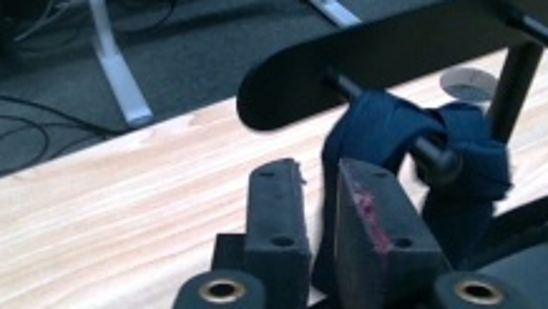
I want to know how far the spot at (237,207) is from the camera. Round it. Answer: It's roughly 36 centimeters from the lens.
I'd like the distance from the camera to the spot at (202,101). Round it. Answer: Roughly 150 centimeters from the viewpoint.
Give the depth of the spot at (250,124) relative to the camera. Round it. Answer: Looks like 13 centimeters.
